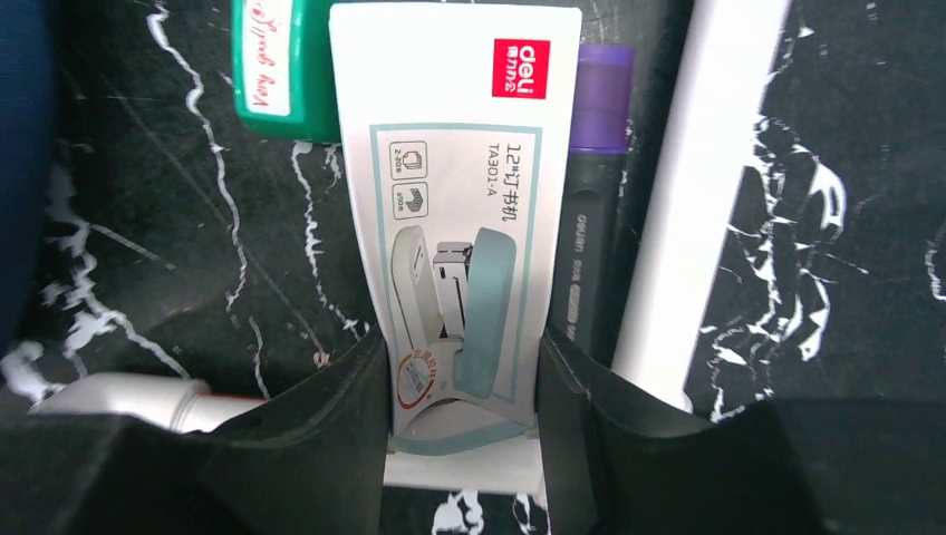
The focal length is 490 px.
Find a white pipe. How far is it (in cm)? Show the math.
Location: (681, 190)
Edge pixels: (654, 184), (734, 204)
Span in the image = √((734 − 654)² + (204 − 184)²) = 82 px
True span ≈ 2.5 cm
Distance = focal length × true span / span in the image = 490 × 2.5 / 82 = 14.9 cm
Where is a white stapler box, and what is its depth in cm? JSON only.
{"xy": [457, 167], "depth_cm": 11.4}
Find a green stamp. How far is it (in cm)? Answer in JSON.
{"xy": [285, 67], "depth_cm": 11.0}
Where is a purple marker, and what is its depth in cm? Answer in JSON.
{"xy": [586, 223], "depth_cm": 16.1}
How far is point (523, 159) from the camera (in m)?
0.11
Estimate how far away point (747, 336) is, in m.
0.19
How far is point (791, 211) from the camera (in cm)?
17.9
